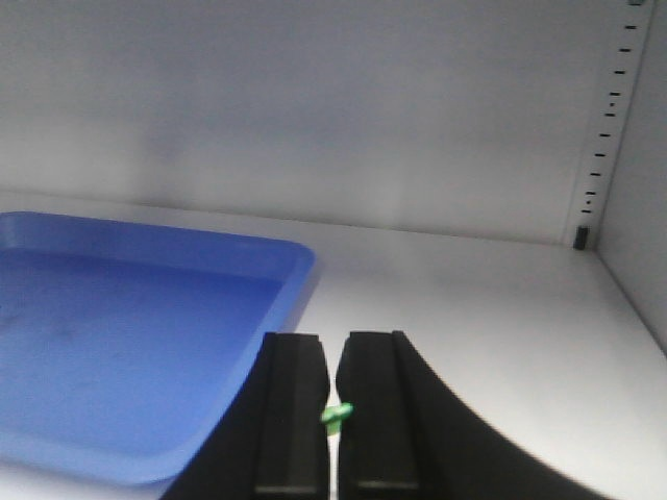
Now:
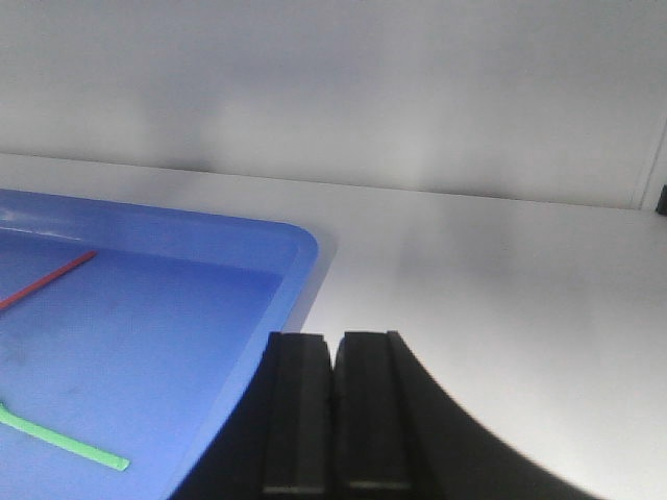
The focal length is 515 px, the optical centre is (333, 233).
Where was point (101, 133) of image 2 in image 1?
[110, 177]
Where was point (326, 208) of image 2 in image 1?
[312, 240]
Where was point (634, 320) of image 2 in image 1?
[559, 317]
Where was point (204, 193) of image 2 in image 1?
[204, 227]
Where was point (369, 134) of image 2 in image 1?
[347, 182]
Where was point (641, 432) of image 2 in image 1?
[566, 385]
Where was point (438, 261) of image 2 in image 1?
[407, 278]
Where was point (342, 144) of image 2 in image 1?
[324, 190]
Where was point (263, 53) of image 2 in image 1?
[262, 114]
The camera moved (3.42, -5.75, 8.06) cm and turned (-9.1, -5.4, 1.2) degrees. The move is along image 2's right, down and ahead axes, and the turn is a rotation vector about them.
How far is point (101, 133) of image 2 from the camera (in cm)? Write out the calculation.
Match in image 1: (110, 177)
Lens distortion: small
Corrected for the turn = (110, 177) rotated by (9.1, 5.4, -1.2) degrees = (158, 100)
Disparity in x = 158 - 101 = 57 px
Pixels from centre = 158 - 333 = -175 px
Depth = (focal length * move right - pixels from centre * move ahead) / disparity = (515 * 3.42 - (-175) * 8.06) / 57 = (1761.3 - (-1410.5)) / 57 = 3171.8 / 57 = 55.6 cm
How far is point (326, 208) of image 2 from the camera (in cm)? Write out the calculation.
Match in image 1: (312, 240)
Lens distortion: small
Corrected for the turn = (312, 240) rotated by (9.1, 5.4, -1.2) degrees = (360, 158)
Disparity in y = 158 - 208 = -50 px
Pixels from centre = 158 - 233 = -75 px
Depth = (focal length * move down - pixels from centre * move ahead) / disparity = (515 * (-5.75) - (-75) * 8.06) / (-50) = (-2961.25 - (-604.5)) / (-50) = -2356.75 / (-50) = 47.1 cm
